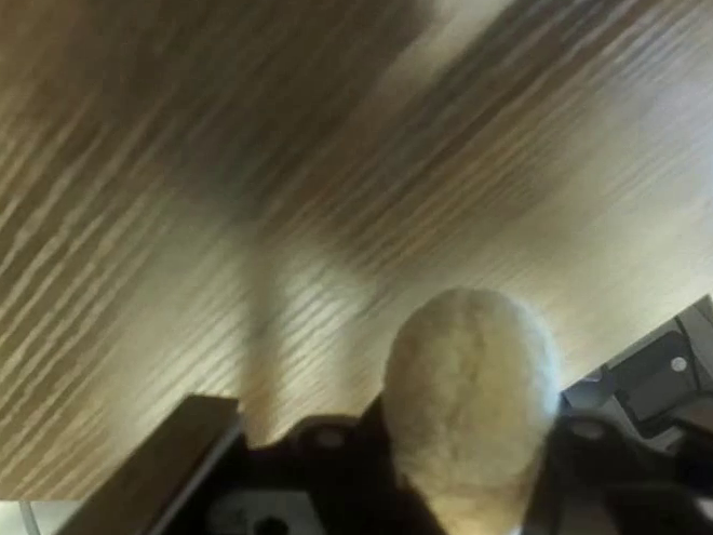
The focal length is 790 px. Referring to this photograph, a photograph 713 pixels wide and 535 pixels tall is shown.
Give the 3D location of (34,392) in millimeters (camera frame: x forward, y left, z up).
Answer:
(159, 66, -26)

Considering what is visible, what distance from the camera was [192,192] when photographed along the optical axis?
0.428 ft

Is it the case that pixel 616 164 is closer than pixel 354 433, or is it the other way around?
pixel 354 433

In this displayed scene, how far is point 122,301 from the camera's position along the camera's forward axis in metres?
0.147

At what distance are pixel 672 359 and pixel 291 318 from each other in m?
1.631

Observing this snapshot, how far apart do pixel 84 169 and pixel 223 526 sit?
0.058 m

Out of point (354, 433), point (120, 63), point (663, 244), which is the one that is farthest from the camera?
point (663, 244)

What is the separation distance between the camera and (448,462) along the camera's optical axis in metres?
0.127

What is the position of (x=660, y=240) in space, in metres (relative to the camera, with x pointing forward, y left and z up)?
(0.212, -0.080, 0.007)

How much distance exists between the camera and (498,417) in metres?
0.127

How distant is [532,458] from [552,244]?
74mm

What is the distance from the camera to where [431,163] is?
0.149 metres

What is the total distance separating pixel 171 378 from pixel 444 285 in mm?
67

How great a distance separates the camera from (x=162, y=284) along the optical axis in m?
0.147

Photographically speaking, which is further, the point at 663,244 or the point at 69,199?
the point at 663,244

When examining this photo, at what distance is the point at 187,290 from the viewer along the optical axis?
151 mm

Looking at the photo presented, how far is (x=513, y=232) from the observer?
0.591 feet

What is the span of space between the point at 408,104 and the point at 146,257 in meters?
0.053

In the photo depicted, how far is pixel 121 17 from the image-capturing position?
10.1 cm

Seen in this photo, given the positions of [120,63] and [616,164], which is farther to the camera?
[616,164]

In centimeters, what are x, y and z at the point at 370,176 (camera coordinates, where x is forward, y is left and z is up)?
(14.5, -0.2, 1.6)

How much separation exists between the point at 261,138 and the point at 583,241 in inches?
3.95

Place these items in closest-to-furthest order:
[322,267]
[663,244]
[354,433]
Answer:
[354,433]
[322,267]
[663,244]
